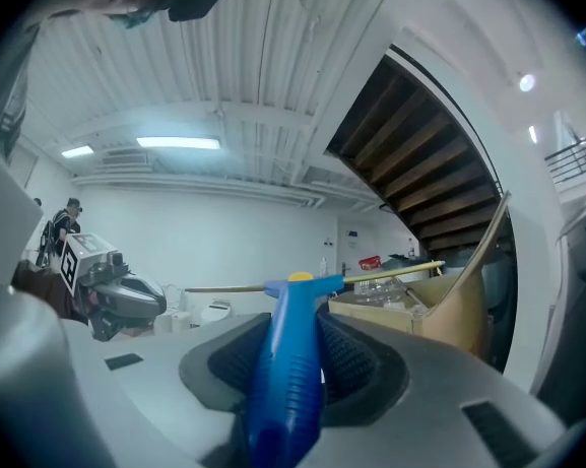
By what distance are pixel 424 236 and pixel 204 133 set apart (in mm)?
3401

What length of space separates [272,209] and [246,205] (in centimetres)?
51.8

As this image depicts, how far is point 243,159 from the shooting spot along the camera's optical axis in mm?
2350

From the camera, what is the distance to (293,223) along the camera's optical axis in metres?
3.017

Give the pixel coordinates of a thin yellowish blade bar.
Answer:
(394, 273)

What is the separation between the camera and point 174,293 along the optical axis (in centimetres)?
201.8

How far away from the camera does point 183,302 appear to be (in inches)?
82.77

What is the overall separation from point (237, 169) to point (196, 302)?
2456 mm

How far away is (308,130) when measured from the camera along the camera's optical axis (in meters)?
1.522

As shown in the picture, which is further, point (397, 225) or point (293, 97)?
point (397, 225)

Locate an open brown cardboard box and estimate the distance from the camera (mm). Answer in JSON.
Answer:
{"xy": [413, 320], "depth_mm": 253}

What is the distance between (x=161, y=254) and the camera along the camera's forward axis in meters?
2.253

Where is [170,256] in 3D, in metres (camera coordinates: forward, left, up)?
(2.288, 2.188, -0.388)

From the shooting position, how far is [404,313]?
28.0 centimetres

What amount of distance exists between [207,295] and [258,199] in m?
2.016

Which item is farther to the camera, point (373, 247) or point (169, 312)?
point (373, 247)

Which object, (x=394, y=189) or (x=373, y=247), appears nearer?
(x=394, y=189)

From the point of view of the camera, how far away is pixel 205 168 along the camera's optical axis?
8.210 feet

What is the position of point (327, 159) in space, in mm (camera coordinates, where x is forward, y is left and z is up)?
(1948, -468, 1012)
